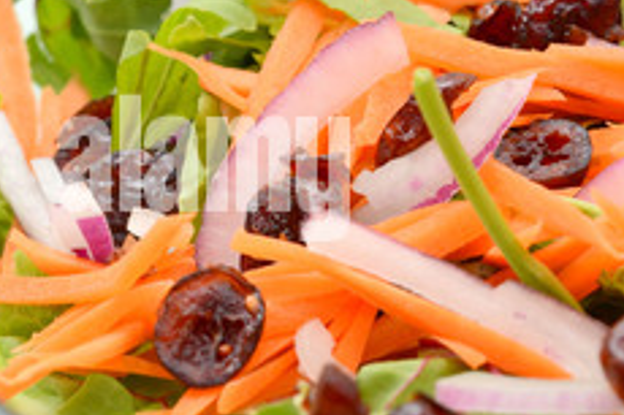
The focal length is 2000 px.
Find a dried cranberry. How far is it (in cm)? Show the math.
Location: (554, 14)
Edge pixels: (468, 31), (619, 4)
Apparent size = sqrt((619 - 468)^2 + (31 - 4)^2) = 153 px
Physical size ≈ 2.2 cm
Distance from the camera = focal length * physical size / apparent size = 2000 * 2.2 / 153 = 28.8 cm
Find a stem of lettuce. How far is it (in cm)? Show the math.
Location: (481, 193)
Edge pixels: (416, 71), (579, 310)
Apparent size = sqrt((579 - 416)^2 + (310 - 71)^2) = 289 px
Physical size ≈ 3.4 cm
Distance from the camera = focal length * physical size / apparent size = 2000 * 3.4 / 289 = 23.5 cm
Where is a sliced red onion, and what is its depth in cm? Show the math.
Location: (462, 294)
Edge pixels: (307, 223), (595, 353)
Apparent size = sqrt((595 - 307)^2 + (353 - 223)^2) = 316 px
Physical size ≈ 3.8 cm
Distance from the camera = focal length * physical size / apparent size = 2000 * 3.8 / 316 = 24.1 cm
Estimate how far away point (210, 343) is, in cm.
24.3
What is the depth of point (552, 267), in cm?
24.5
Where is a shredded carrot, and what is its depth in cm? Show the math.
Location: (408, 307)
Edge pixels: (240, 234), (565, 375)
Apparent size = sqrt((565 - 240)^2 + (375 - 234)^2) = 354 px
Physical size ≈ 4.2 cm
Distance from the camera = focal length * physical size / apparent size = 2000 * 4.2 / 354 = 23.7 cm
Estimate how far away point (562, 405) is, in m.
0.226
